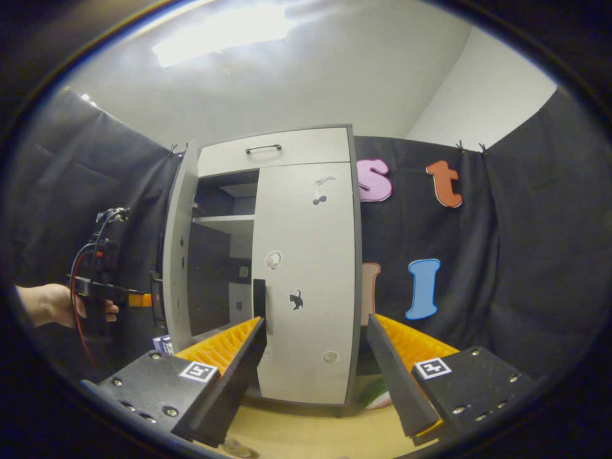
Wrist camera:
Which is closer to the camera if you compare point [316, 281] and point [217, 306]?
Point [316, 281]
i need the depth for point [257, 296]
17.5 inches
Tell me how far into the scene point [326, 288] sits, measured from the camera.
17.6 inches
